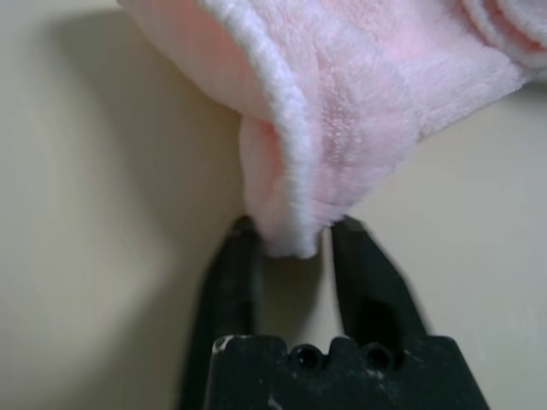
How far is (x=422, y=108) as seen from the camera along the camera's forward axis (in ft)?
0.431

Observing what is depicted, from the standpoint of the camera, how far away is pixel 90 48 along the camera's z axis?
0.131m

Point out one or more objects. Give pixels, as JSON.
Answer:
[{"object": "towel", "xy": [343, 93]}]

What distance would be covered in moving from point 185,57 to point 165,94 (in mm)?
30

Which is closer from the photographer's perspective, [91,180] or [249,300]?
[249,300]

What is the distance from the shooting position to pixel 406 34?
5.31 inches

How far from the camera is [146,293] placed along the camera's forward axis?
0.368ft

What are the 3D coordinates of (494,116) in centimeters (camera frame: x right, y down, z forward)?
(10.1, -4.2, 15.2)

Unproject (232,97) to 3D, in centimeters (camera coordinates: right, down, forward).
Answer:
(-1.2, -3.3, 10.2)

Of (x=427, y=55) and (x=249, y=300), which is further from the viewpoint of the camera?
(x=427, y=55)

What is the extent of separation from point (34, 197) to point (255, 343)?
9.4 centimetres

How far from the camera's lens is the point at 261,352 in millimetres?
62

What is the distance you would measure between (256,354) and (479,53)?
15.1cm

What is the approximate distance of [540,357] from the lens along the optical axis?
12.6 centimetres

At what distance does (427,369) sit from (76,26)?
163 mm

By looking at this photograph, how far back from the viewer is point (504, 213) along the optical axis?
140 millimetres

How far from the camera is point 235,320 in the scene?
0.076 m

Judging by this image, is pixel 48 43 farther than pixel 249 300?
Yes
